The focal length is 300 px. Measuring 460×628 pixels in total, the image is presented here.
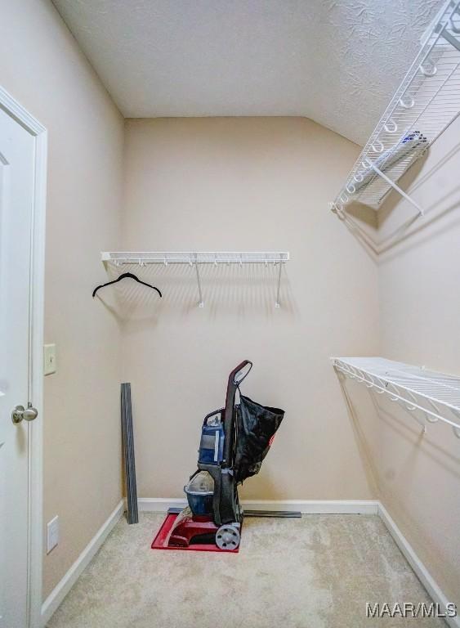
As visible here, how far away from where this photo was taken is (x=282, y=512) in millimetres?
2002

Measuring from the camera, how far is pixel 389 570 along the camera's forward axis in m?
1.54

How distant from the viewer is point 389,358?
1935 mm

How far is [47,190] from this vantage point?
1.31 m

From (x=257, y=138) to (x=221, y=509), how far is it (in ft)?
7.77

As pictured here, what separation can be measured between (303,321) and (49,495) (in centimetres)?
166

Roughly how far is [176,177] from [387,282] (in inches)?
62.5

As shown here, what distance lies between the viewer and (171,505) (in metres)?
2.04

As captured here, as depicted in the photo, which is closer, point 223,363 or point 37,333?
point 37,333

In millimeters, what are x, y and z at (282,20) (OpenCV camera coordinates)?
(246, -1381, 1432)

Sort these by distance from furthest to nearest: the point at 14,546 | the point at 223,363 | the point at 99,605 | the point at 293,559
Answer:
the point at 223,363 → the point at 293,559 → the point at 99,605 → the point at 14,546

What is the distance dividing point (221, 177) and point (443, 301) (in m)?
1.55

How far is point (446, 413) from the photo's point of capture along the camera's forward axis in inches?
51.4

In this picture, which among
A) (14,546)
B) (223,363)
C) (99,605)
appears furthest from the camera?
(223,363)

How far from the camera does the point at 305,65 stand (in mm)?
1680

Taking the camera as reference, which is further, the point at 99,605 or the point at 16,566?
the point at 99,605

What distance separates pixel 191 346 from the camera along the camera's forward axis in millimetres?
2076

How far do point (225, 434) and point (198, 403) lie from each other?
16.4 inches

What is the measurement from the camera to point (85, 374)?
1.62 meters

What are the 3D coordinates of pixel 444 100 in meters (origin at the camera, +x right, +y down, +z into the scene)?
(0.92, -0.91, 1.30)

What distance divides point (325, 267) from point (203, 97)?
136cm

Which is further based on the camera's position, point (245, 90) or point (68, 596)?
point (245, 90)

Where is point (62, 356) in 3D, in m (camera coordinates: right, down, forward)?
(-0.78, 0.20, 1.42)
